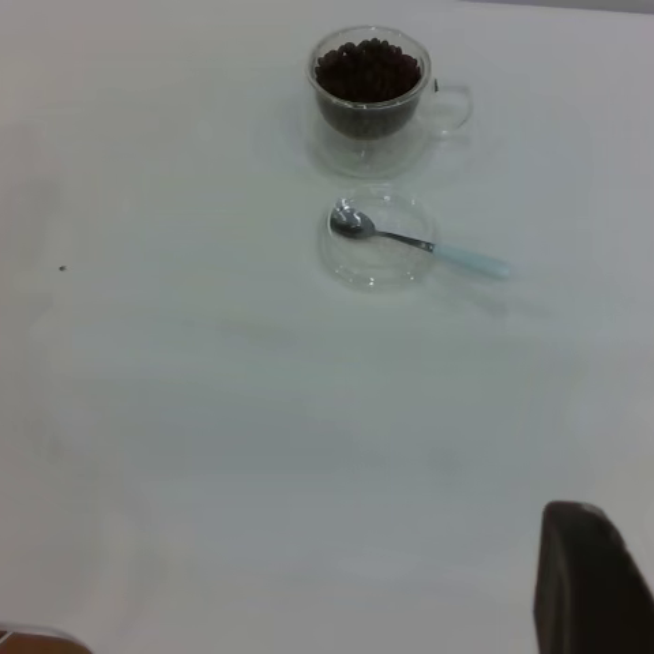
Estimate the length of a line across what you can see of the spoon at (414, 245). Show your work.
Actual span ~ 13.1 cm
Edges: (331, 212), (499, 279)
Apparent span = sqrt((499 - 331)**2 + (279 - 212)**2) = 181 px
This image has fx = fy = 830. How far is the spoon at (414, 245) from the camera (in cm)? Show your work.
Distance = focal length * actual span / apparent span = 830 * 13.1 / 181 = 60.1 cm
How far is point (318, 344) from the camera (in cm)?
54.7
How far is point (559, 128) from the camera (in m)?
0.65
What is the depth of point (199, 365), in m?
0.54
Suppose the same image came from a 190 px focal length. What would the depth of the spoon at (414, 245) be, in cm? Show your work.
Distance = focal length * actual span / apparent span = 190 * 13.1 / 181 = 13.8 cm
